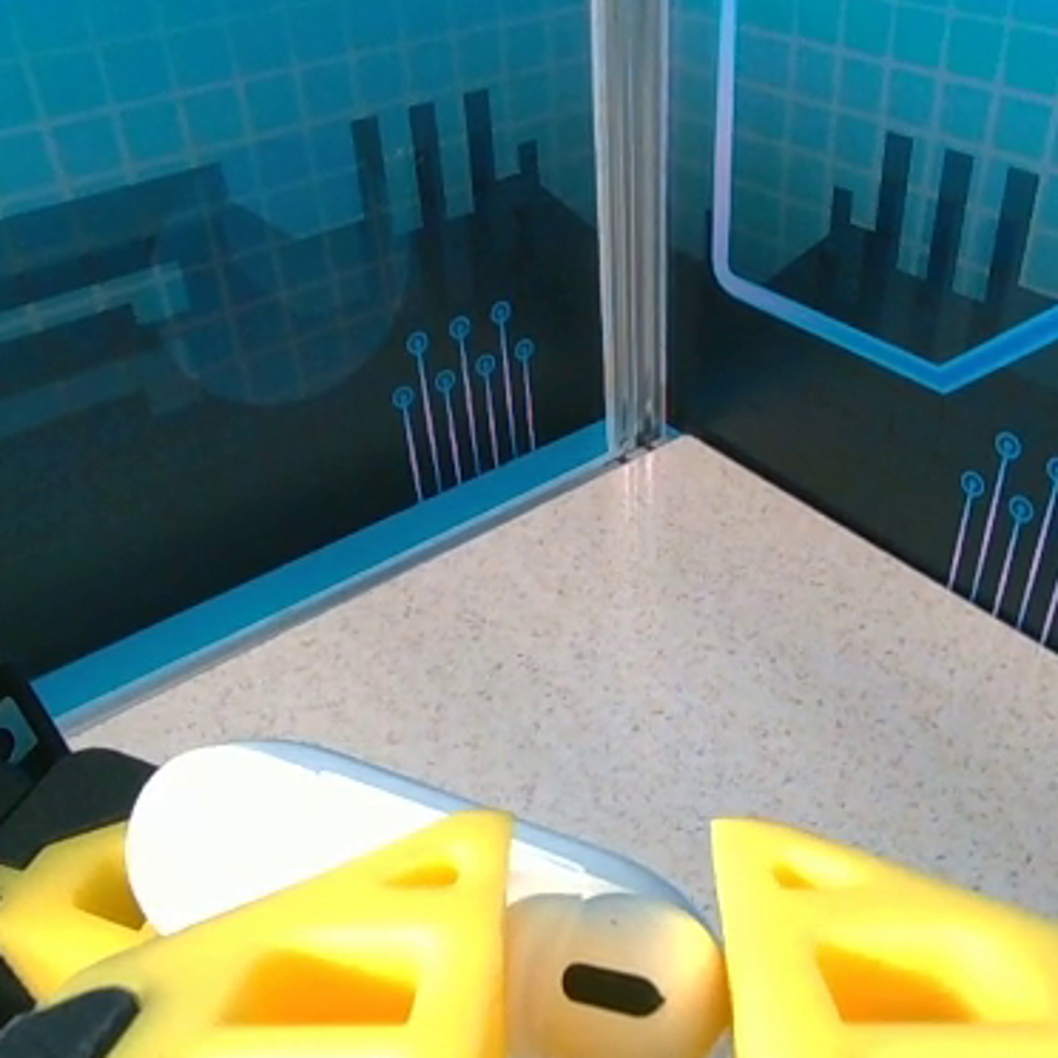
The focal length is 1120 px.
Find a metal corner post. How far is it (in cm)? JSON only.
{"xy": [638, 169], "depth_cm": 85.4}
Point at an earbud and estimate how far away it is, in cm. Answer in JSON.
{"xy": [618, 999], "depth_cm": 8.2}
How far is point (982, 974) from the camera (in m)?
0.068
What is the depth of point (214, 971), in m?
0.066
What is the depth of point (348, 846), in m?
0.101
